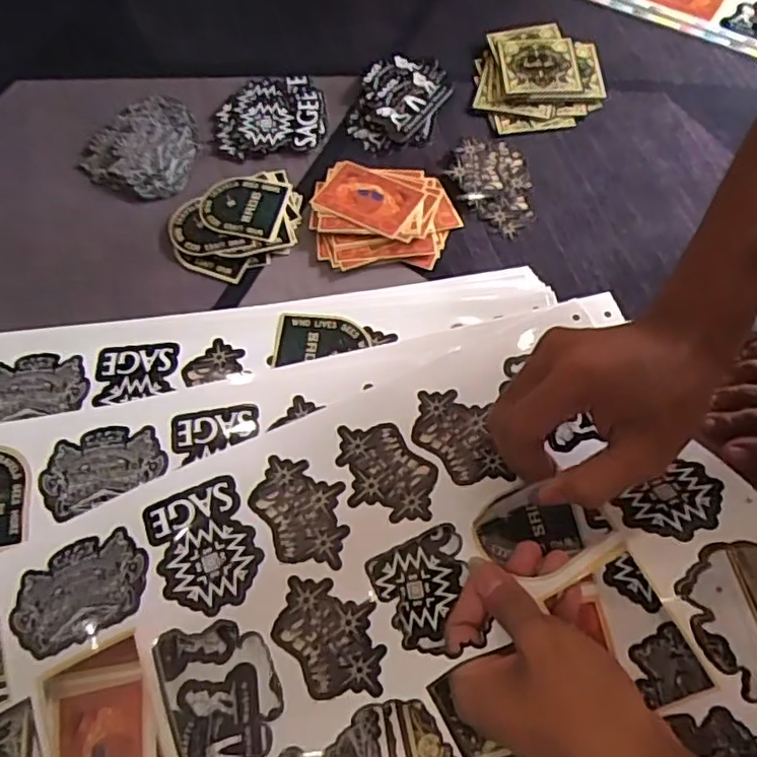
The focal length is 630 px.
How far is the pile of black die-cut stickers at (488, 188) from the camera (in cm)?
51.7
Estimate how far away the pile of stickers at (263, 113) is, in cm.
56.0
